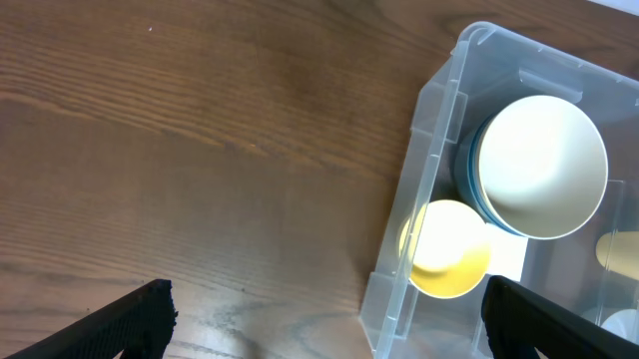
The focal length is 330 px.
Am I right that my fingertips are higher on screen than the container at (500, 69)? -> No.
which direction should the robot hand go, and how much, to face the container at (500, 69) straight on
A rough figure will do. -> Right by 218 millimeters and up by 22 millimeters.
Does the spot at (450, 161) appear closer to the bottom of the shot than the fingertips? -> No.
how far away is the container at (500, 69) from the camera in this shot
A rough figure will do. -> 388 millimeters.
